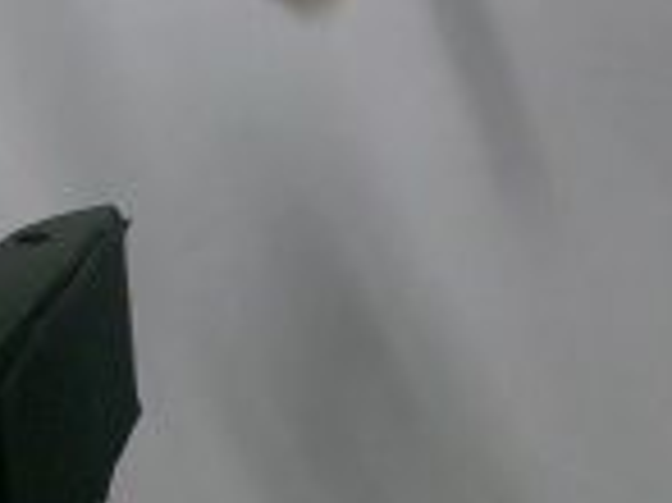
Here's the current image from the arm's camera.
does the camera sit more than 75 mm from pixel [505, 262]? yep
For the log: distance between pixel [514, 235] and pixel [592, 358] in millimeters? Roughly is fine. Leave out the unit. 24
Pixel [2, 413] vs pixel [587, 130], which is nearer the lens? pixel [2, 413]
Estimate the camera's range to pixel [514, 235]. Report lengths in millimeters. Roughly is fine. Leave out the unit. 153
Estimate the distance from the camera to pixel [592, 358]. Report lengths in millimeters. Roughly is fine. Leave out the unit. 157
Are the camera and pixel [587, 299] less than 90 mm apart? nope
